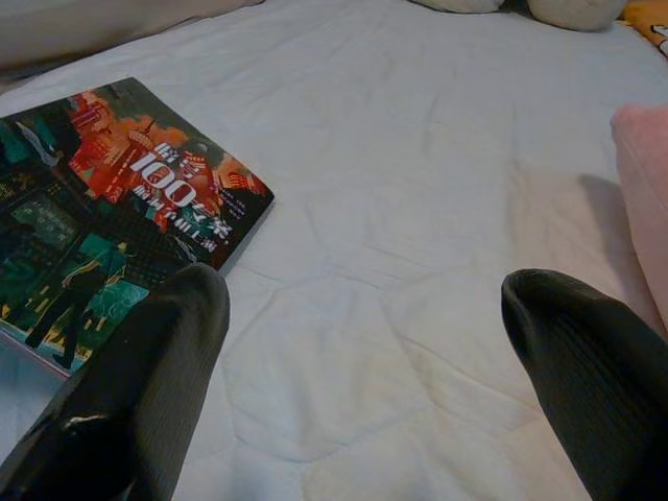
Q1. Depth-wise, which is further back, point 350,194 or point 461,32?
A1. point 461,32

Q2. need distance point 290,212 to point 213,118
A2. 6.8 inches

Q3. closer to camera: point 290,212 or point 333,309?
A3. point 333,309

